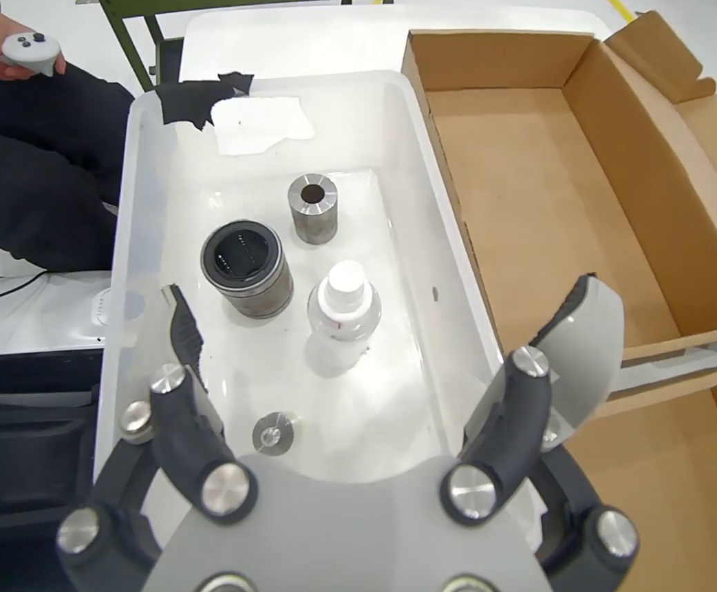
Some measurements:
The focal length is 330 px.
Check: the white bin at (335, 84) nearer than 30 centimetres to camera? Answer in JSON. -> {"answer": true}
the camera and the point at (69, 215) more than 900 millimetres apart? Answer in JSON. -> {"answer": false}
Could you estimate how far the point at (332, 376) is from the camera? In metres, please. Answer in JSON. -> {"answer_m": 0.258}
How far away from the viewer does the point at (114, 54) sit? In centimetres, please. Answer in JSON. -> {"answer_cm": 111.1}
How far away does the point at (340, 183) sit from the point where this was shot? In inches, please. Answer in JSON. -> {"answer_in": 12.2}
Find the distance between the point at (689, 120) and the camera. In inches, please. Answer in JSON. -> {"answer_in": 14.8}
